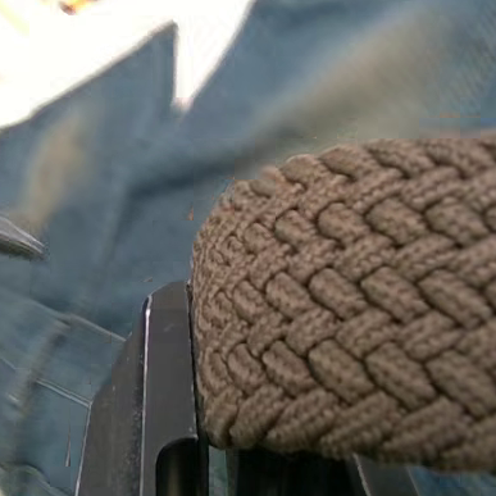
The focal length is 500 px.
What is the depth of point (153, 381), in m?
0.065
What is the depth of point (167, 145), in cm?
33.0
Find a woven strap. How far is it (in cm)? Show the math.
Position in the image: (400, 294)
Endpoints: (397, 140), (397, 462)
Size in pixels = 462 − 140 = 322 px
True size ≈ 3.8 cm
Depth = focal length × true size ÷ size in pixels = 500 × 3.8 ÷ 322 = 5.9 cm
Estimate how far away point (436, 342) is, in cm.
5.2
